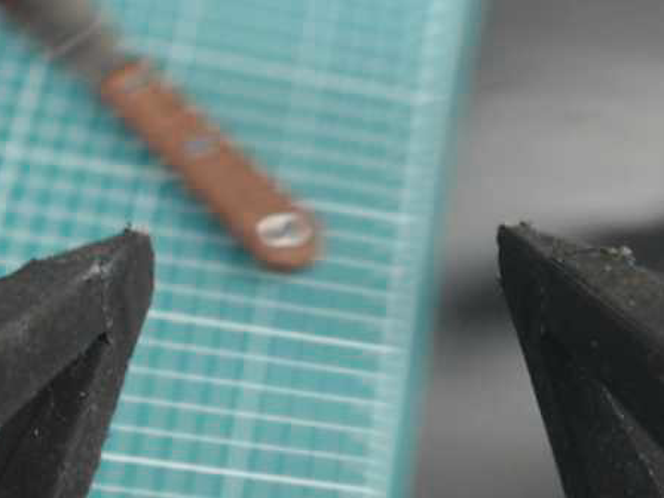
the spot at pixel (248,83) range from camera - 38.8 centimeters
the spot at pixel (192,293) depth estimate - 36.1 centimeters
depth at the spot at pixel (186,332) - 35.8 centimeters
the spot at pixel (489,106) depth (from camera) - 40.3 centimeters
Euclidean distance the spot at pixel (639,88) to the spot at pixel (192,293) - 21.8 centimeters
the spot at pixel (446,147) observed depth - 39.4 centimeters
